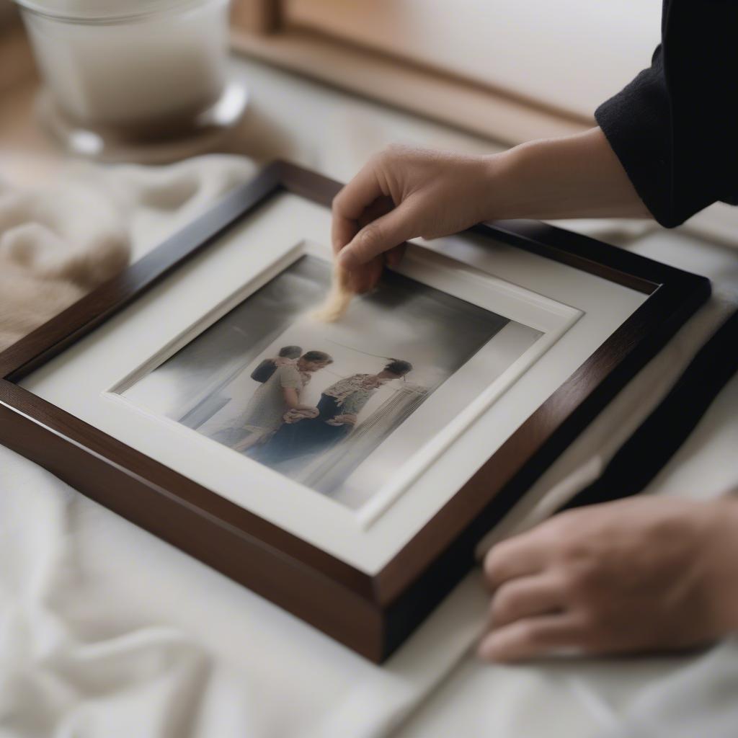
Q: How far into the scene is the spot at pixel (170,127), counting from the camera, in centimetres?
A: 111.2 cm
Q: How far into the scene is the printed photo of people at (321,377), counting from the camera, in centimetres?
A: 83.8 cm
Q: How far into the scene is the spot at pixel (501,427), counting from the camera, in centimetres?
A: 78.9 cm
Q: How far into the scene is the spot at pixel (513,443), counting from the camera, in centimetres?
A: 77.5 cm
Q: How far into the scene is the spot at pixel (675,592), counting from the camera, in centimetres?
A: 70.9 cm
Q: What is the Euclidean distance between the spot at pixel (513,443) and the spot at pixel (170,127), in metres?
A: 0.468 m
